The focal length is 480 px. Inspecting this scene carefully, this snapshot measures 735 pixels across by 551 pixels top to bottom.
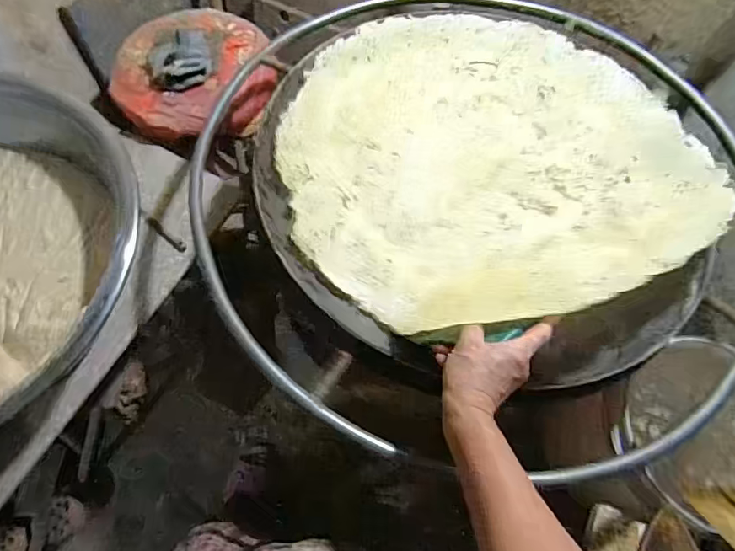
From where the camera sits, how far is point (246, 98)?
2.952 feet

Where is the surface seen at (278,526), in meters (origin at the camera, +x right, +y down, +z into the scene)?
(-0.234, 0.647, 1.242)

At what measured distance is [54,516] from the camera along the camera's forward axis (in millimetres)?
1108

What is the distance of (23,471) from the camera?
667 mm

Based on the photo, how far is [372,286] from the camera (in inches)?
23.13

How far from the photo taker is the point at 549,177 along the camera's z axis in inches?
27.64

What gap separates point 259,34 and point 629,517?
3.447 feet

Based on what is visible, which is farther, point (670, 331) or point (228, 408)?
point (228, 408)

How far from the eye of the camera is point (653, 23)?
0.937 m

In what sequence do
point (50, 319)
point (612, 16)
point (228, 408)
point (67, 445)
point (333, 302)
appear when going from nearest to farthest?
point (333, 302)
point (50, 319)
point (612, 16)
point (67, 445)
point (228, 408)

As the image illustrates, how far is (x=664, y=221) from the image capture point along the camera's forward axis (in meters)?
0.629

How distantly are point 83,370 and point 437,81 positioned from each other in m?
0.718

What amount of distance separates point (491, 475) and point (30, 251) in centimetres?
74.5

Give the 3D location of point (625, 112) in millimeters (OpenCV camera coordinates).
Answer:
(393, -251, 769)

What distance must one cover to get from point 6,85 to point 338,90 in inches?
23.31

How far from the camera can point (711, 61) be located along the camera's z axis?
0.911 meters

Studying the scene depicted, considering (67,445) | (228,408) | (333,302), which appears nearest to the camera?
(333,302)

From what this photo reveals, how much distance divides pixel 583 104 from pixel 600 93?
0.139 ft

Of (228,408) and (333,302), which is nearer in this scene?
(333,302)

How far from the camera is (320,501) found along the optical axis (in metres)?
1.250

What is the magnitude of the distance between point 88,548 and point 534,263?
49.51 inches

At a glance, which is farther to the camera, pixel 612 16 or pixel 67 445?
pixel 67 445

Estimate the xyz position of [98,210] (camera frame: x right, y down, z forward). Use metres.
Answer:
(-0.446, -0.108, 0.754)
